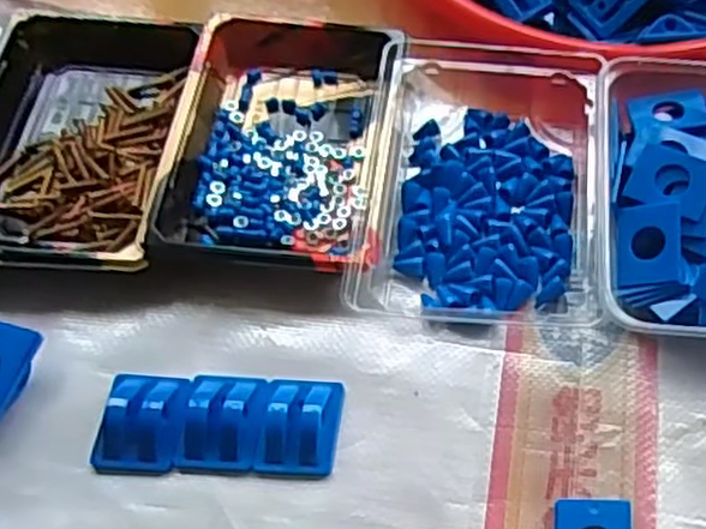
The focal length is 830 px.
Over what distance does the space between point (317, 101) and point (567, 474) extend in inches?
10.18

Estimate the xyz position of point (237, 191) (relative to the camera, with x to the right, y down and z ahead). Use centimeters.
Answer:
(-5.5, -3.6, 45.3)

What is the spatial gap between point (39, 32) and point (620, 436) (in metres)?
0.39

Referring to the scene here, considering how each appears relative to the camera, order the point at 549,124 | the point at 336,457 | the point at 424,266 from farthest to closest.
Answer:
1. the point at 549,124
2. the point at 424,266
3. the point at 336,457

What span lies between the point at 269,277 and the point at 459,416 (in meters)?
0.12

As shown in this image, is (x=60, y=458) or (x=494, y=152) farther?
(x=494, y=152)

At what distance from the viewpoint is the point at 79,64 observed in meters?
0.54

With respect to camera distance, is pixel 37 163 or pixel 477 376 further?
pixel 37 163

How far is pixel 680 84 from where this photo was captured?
448mm

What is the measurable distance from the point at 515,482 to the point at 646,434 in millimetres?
65

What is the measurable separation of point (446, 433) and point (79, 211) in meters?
0.22

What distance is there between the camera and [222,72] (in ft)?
1.65

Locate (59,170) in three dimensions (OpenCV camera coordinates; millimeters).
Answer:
(-143, -45, 473)

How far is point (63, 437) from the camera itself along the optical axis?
1.306 feet

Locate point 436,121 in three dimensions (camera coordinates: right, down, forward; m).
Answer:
(0.050, -0.080, 0.475)

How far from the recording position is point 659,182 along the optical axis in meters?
0.39

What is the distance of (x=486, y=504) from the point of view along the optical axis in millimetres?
351

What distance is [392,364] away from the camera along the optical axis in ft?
1.29

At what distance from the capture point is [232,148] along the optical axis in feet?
1.54

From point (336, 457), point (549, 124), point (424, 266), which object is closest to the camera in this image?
point (336, 457)

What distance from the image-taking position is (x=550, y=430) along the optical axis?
0.36 meters

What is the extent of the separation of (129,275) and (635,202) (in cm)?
24.6
